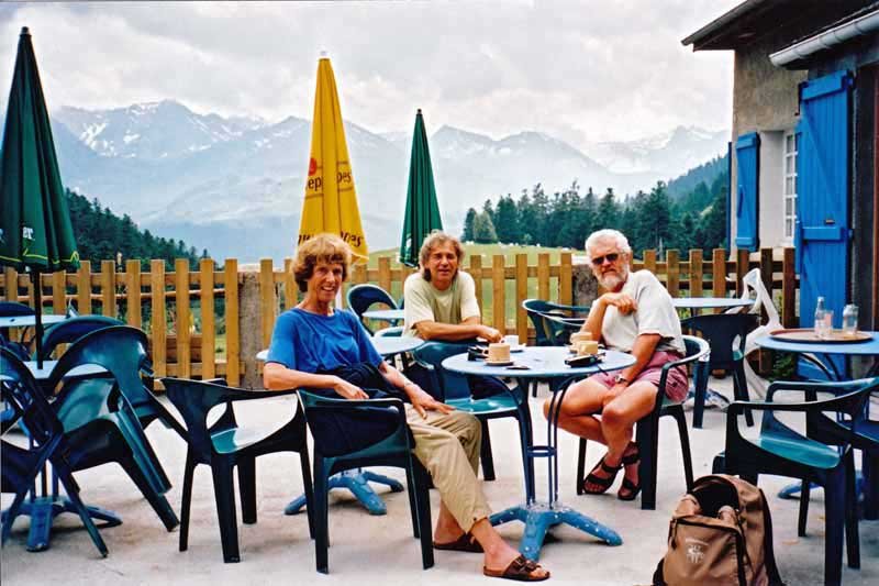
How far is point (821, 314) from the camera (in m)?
4.86
